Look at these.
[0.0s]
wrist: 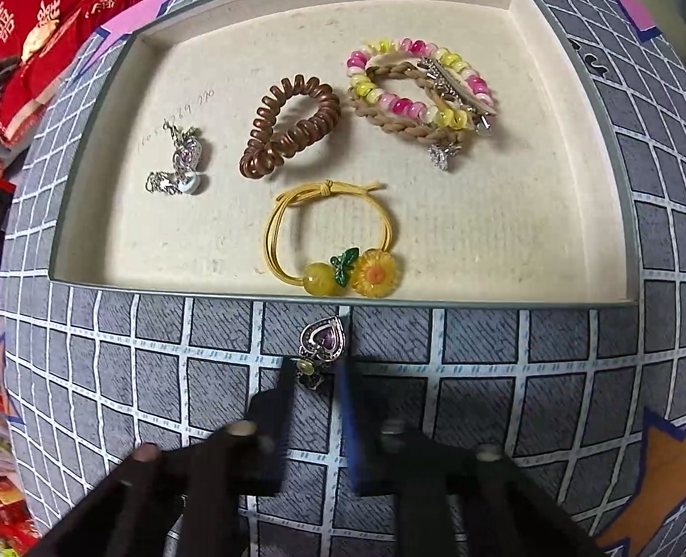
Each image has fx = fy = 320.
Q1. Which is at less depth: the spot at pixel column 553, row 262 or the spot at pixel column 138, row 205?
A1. the spot at pixel column 553, row 262

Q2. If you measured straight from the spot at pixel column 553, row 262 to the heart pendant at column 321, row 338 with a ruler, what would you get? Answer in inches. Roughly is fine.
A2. about 4 inches

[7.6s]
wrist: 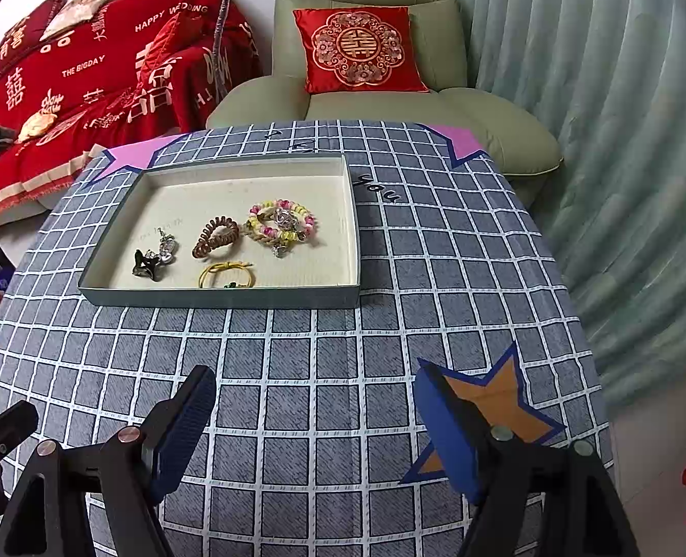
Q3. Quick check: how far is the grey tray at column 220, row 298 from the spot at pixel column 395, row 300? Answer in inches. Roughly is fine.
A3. about 6 inches

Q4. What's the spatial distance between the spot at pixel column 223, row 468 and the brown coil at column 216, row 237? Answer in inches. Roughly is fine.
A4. about 9 inches

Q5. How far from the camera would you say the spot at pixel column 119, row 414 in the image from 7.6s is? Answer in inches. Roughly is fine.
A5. about 8 inches

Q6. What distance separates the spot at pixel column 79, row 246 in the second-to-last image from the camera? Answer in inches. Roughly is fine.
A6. about 6 inches

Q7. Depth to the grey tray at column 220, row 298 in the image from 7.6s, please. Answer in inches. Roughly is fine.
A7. about 11 inches

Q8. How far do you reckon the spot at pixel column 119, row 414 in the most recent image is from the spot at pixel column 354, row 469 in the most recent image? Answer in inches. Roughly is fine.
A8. about 8 inches

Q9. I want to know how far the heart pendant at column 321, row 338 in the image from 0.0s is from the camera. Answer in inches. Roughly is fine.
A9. about 5 inches

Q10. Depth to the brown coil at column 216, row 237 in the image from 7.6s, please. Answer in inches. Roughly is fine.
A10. about 12 inches

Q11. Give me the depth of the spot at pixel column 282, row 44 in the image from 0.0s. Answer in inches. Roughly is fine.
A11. about 6 inches

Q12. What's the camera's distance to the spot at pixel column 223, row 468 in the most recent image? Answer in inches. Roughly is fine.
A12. about 8 inches

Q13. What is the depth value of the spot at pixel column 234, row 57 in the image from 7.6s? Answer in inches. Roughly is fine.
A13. about 41 inches

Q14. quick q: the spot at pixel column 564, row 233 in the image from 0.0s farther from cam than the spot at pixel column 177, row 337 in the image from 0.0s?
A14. no

